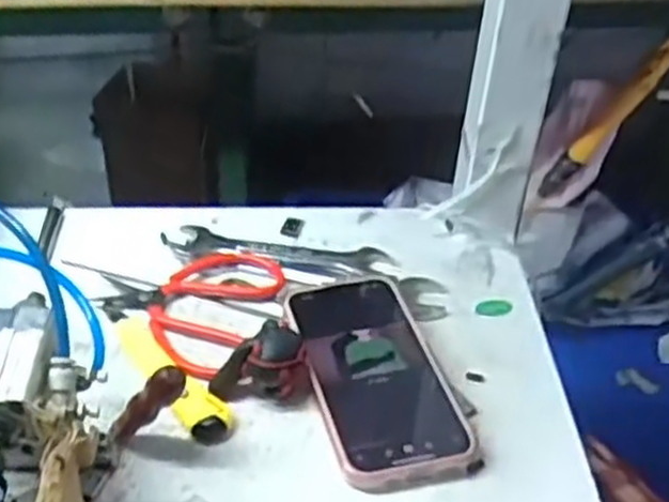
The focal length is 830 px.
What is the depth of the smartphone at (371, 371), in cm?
49.8
